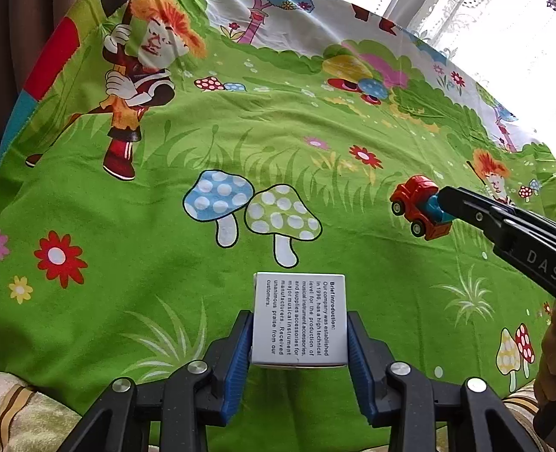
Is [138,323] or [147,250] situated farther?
[147,250]

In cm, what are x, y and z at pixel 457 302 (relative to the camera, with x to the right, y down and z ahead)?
(16.6, 6.8, 19.8)

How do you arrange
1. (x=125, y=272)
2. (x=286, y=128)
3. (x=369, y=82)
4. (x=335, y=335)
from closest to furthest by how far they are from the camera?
(x=335, y=335) → (x=125, y=272) → (x=286, y=128) → (x=369, y=82)

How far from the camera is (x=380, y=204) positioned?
23.5 cm

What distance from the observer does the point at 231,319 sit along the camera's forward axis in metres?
0.143

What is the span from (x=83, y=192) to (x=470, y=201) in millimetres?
247

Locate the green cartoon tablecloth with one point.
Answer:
(129,251)

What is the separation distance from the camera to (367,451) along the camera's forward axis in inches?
4.33

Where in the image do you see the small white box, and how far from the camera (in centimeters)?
(299, 320), 10.3 centimeters

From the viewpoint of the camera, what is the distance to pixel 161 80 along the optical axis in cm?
23.7

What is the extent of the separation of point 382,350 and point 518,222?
104 mm

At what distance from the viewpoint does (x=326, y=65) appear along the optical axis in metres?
0.367

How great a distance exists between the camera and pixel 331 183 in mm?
231

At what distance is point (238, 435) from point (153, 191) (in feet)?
0.521

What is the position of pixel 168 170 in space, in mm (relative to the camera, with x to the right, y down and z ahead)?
(-81, -42, 182)

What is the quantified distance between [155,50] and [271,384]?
1.046 ft

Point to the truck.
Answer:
(420,208)

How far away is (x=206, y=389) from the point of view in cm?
6.9

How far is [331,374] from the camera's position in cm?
13.9

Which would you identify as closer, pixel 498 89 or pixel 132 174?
pixel 132 174
